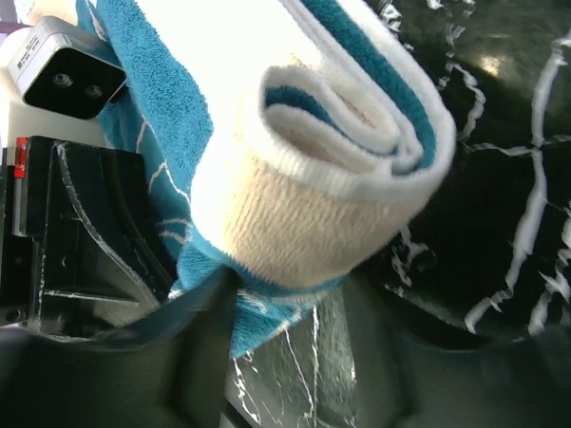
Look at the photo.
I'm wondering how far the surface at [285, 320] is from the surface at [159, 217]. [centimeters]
10.2 centimeters
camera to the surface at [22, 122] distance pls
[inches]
7.3 inches
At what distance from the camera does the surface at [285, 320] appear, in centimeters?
14.0 centimeters
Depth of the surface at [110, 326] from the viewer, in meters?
0.187 meters
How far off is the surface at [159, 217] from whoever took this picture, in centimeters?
20.4 centimeters
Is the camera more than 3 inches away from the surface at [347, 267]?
yes
